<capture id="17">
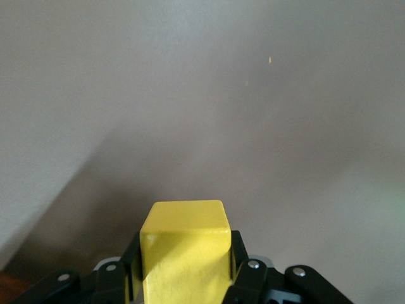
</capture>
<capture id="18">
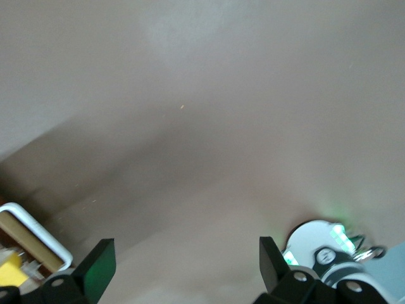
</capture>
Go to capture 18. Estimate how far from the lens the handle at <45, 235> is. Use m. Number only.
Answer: 0.449
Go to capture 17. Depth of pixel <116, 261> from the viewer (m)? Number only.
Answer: 0.118
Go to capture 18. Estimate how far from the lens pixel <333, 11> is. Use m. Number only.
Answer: 0.500
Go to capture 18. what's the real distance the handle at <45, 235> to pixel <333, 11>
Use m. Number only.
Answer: 0.718
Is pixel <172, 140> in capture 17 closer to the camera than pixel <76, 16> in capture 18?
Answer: Yes
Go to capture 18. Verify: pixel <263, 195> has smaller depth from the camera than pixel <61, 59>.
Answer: No
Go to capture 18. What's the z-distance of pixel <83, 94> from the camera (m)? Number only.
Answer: 0.508
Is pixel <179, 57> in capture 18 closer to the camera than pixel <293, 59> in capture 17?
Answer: No
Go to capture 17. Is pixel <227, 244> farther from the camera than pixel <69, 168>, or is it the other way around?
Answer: pixel <69, 168>
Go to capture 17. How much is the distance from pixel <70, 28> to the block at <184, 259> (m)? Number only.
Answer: 0.295
